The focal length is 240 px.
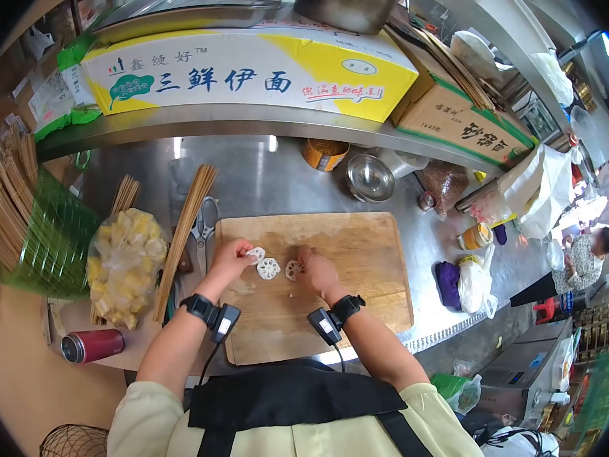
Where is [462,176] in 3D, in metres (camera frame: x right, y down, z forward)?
(0.573, -0.194, 0.698)

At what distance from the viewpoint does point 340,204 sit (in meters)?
0.676

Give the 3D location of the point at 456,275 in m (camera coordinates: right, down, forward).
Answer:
(0.509, 0.155, 0.656)

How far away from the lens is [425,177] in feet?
2.421

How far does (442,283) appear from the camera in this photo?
2.096ft

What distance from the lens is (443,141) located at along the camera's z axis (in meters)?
0.424

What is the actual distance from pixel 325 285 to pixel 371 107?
326 millimetres

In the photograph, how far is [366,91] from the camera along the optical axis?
0.314 metres

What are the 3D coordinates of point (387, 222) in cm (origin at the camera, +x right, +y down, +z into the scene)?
(23.5, -1.8, 63.4)

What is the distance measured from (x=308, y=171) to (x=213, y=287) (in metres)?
0.435

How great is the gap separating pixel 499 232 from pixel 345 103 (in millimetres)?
1073

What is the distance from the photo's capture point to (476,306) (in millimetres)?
623

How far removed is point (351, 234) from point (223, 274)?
328 mm

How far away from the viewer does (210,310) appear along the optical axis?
33.9 centimetres

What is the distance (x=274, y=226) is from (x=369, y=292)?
28.7 cm

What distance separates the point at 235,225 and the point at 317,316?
0.903ft

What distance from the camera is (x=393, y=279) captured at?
1.905 ft

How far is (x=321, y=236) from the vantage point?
0.565 m

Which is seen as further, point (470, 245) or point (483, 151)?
point (470, 245)
